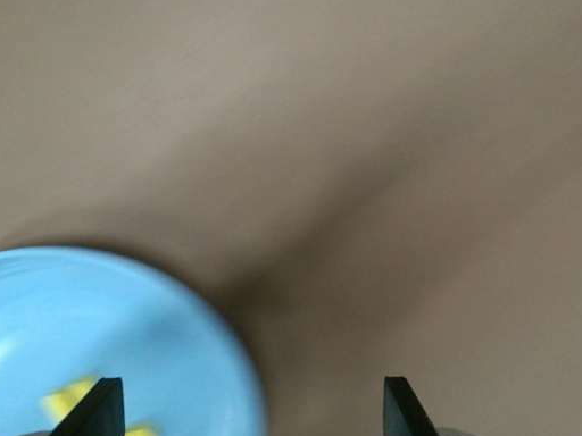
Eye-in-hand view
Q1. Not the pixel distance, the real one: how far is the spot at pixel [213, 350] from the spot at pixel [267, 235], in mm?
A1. 65 mm

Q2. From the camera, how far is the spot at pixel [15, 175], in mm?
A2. 214 mm

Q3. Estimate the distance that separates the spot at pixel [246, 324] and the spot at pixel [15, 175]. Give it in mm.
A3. 139 mm

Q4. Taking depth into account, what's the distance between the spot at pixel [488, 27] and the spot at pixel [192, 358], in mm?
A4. 230 mm

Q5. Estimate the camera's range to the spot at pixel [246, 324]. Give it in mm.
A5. 240 mm

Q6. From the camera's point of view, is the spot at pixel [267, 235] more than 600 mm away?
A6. no

